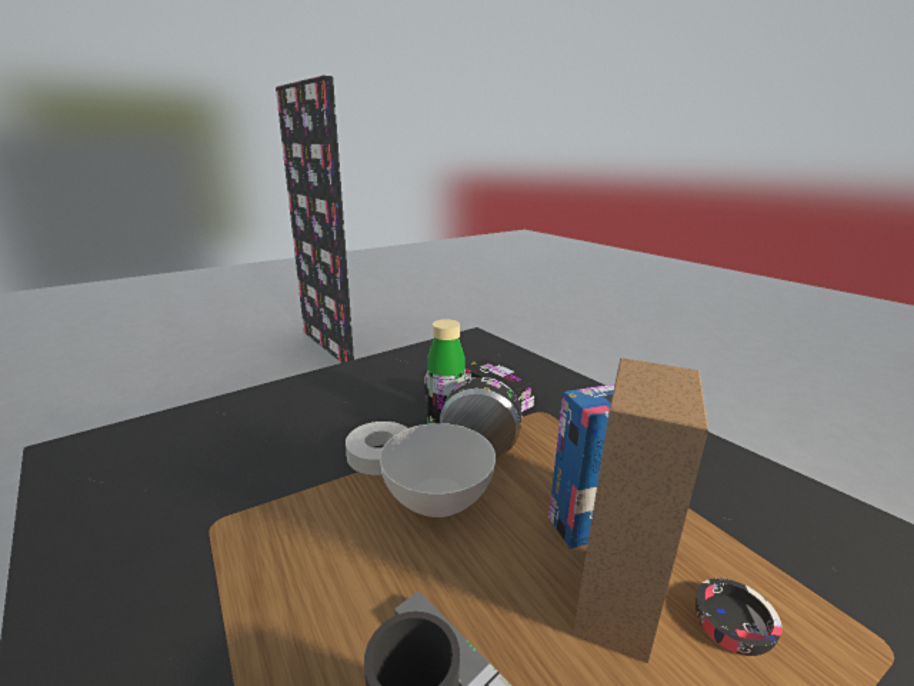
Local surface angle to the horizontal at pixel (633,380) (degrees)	0°
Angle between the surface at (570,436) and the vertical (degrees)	0°
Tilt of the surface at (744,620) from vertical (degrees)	90°
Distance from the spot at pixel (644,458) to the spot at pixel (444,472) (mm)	253 mm
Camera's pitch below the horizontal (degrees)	23°
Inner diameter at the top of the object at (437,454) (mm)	103 mm
